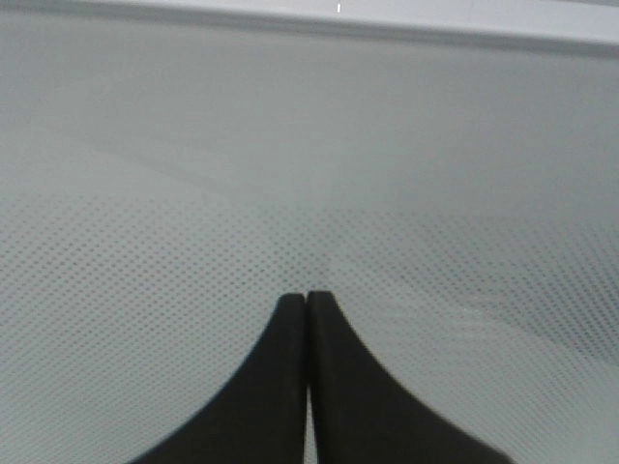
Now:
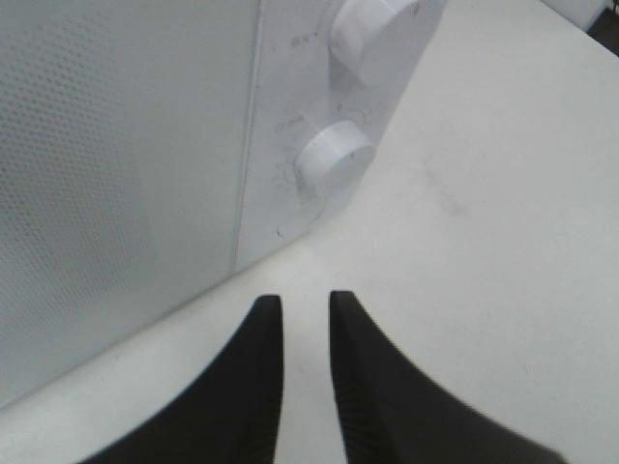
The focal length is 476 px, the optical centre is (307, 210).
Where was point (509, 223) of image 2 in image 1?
out of view
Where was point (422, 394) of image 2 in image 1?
on the gripper
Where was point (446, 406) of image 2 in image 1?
on the gripper
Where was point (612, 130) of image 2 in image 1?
out of view
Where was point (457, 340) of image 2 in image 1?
out of view
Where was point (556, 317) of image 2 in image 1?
out of view
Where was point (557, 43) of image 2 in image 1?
out of view
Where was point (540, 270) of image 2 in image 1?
out of view
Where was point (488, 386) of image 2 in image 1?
out of view
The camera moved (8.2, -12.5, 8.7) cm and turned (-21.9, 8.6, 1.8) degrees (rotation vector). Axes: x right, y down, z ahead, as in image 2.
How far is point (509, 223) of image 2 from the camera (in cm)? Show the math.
Match in image 1: out of view, so can't triangulate
Depth ≈ 38.2 cm
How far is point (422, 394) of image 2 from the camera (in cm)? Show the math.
Match in image 1: it moves with the camera, so can't triangulate
Depth ≈ 7.4 cm
